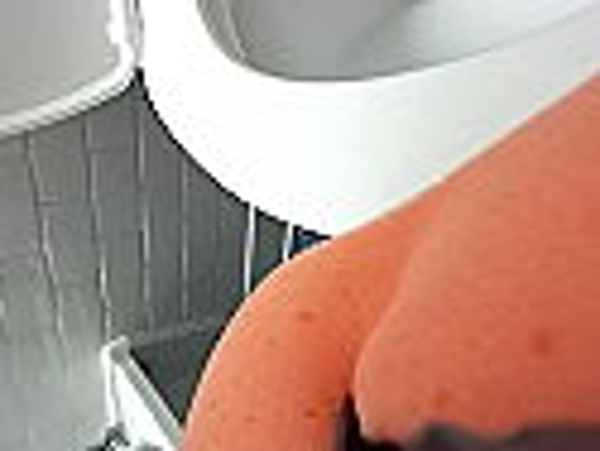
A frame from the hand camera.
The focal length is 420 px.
which one is more distant the spot at 117,151 or the spot at 189,275
the spot at 189,275

What's the depth to the spot at 69,21 (millimetres)? Roughly is fine. Don't use digits.
three hundred sixty-two millimetres

Give the depth of the spot at 7,405 relative to the camera. I need it in millimetres. Roughly is fine. Don't use digits.
seven hundred ninety-three millimetres

What's the spatial distance between the spot at 189,275 and the spot at 160,189 (millimetres)? Roughly is fine. Don't use digits.
two hundred twenty-eight millimetres

